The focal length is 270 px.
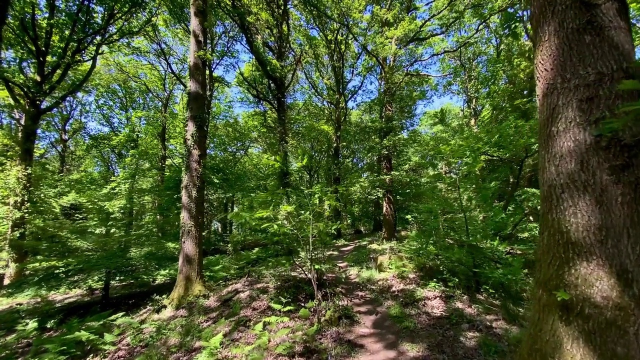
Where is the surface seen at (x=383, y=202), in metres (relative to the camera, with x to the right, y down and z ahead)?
(2.19, 0.76, 9.12)

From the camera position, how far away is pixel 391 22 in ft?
31.3

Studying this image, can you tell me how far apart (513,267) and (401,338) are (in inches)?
81.2

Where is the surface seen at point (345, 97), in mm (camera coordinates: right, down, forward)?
(1370, -4488, 14406)

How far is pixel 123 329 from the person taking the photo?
4.46 m

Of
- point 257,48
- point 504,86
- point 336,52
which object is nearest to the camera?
point 504,86

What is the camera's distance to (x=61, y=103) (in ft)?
31.4

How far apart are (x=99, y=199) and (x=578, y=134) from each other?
10.5 metres

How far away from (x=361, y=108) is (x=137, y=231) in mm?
12550

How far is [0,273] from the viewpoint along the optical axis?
6453mm

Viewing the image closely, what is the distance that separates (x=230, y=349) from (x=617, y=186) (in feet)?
13.7

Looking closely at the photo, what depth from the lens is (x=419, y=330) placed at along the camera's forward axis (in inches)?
150

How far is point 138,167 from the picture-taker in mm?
14883

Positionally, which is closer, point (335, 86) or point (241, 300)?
point (241, 300)

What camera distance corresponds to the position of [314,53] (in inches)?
521

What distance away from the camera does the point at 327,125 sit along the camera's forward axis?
13.5 meters

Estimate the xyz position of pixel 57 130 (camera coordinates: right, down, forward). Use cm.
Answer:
(-1638, -310, 1656)

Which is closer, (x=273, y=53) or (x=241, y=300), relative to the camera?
(x=241, y=300)

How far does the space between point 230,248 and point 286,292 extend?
2719 mm

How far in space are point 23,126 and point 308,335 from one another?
11.7m

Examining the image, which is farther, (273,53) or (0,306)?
(273,53)

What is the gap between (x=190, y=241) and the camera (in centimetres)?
557

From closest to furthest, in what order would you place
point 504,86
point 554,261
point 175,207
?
point 554,261
point 504,86
point 175,207
